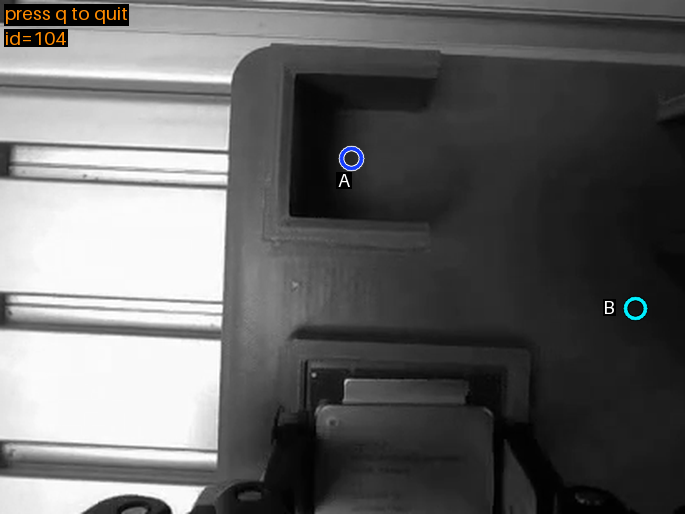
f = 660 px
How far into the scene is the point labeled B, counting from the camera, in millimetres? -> around 165 mm
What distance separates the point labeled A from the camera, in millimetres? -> around 164 mm
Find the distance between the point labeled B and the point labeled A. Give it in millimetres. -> around 81 mm
